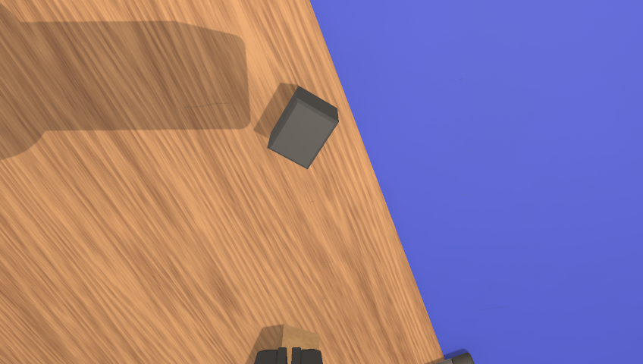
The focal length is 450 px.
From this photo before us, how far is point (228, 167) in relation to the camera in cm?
23.1

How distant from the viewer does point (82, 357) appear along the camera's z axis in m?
0.30

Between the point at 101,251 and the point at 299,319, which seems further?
the point at 299,319

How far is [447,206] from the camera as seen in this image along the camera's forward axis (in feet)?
0.80

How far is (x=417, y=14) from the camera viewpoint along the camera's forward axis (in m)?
0.20

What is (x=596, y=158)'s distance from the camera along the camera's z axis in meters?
0.23

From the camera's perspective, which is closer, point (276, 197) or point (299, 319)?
point (276, 197)

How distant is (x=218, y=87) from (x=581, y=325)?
0.26 metres

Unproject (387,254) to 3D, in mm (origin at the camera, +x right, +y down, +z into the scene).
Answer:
(38, 41, 258)

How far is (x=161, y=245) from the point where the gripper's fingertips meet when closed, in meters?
0.18

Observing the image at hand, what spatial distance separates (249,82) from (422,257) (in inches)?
5.44

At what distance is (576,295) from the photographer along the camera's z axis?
275mm

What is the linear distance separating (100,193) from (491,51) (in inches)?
8.17

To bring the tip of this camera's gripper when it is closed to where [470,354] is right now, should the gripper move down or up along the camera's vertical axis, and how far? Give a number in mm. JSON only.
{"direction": "down", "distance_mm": 78}

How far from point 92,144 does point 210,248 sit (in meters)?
0.08

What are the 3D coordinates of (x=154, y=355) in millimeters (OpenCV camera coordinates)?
(-110, 114, 295)

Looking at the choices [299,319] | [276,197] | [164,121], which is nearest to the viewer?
[164,121]

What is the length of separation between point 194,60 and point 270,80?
1.39 inches

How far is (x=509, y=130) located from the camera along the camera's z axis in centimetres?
22.4

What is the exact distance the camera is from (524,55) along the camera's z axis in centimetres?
20.6

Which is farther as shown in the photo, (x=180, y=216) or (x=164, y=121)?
(x=180, y=216)

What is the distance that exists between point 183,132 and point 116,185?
5.0 centimetres

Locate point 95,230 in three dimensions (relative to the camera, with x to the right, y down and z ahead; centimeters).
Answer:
(-12.5, 2.7, 24.9)

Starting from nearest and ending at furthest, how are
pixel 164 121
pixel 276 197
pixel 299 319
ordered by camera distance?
1. pixel 164 121
2. pixel 276 197
3. pixel 299 319

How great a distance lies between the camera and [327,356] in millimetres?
296

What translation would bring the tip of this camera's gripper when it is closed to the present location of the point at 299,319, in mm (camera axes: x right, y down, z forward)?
(-8, 49, 191)
